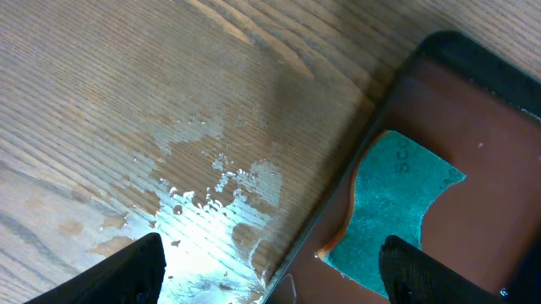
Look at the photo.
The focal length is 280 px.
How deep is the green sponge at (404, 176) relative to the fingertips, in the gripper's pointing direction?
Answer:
10.6 cm from the fingertips.
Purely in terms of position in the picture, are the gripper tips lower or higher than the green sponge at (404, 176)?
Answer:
In the picture, the gripper tips appear lower than the green sponge at (404, 176).
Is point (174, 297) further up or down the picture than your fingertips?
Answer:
Point (174, 297) is further down in the picture.
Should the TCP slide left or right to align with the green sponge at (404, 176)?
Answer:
My answer: right.
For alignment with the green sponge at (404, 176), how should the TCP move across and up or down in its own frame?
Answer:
Move 9.9 cm right and 3.5 cm down.
